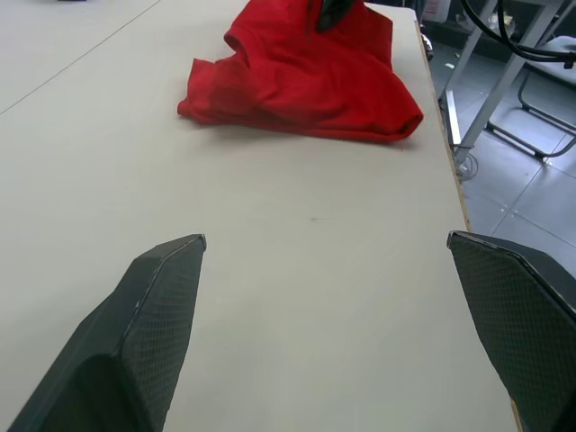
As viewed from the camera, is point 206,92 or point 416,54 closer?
point 206,92

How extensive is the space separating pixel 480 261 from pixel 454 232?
0.048 ft

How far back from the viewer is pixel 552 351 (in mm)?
62

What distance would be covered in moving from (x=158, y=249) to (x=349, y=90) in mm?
302

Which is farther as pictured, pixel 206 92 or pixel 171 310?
pixel 206 92

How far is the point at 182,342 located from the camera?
81 millimetres

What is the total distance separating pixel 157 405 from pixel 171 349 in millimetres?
11

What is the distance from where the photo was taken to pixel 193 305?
0.296 feet

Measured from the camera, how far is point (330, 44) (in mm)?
361

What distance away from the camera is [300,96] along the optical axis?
1.029 feet

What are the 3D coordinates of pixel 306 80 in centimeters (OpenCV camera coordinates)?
(1.8, -12.8, 33.6)

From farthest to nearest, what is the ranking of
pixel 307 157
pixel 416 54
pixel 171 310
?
pixel 416 54, pixel 307 157, pixel 171 310

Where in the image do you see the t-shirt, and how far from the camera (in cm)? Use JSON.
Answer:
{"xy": [306, 77], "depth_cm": 34.0}

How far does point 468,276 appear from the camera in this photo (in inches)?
3.57

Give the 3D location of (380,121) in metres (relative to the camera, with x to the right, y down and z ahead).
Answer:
(0.084, -0.085, 0.322)

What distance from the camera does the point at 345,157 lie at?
0.290 meters

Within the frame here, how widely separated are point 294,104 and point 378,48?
0.149m

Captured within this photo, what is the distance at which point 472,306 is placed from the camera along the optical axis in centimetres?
8.9
